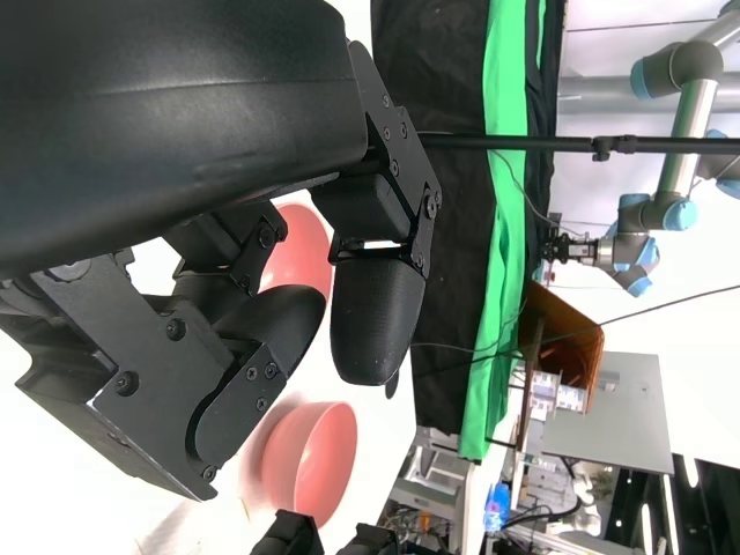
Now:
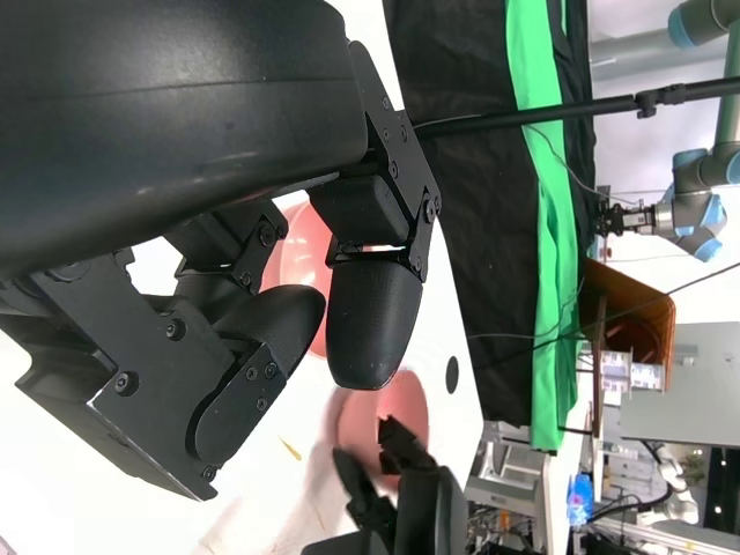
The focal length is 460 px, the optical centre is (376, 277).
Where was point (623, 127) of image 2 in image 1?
[580, 163]
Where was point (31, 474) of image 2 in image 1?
out of view
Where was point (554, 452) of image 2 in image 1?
[478, 461]
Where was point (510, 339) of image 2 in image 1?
[451, 350]
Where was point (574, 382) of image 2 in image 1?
[505, 397]
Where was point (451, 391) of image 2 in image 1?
[389, 397]
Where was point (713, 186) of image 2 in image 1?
[651, 230]
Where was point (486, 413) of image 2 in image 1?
[419, 419]
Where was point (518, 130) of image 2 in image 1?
[484, 153]
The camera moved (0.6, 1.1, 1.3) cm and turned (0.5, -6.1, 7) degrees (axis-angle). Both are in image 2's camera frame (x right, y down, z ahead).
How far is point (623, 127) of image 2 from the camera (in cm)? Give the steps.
Match in image 1: (580, 163)
Lens distortion: small
With the camera's turn undone = (580, 163) rotated by (-0.5, 6.1, -7) degrees = (625, 133)
Shift in y = 133 − 127 = 6 px, too small to triangulate
Depth ≈ 170.5 cm
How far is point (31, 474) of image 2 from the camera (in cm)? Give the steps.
Match in image 1: out of view, so can't triangulate
Depth ≈ 20.1 cm
